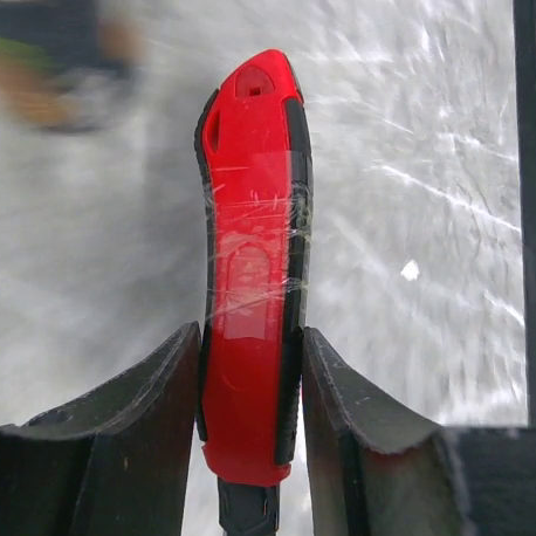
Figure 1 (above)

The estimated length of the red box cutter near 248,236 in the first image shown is 14.2 cm.
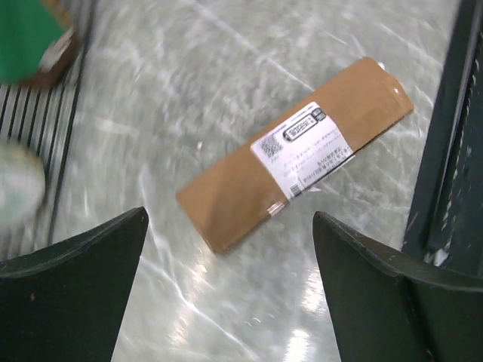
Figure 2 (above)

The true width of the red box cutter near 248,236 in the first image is 3.2 cm.
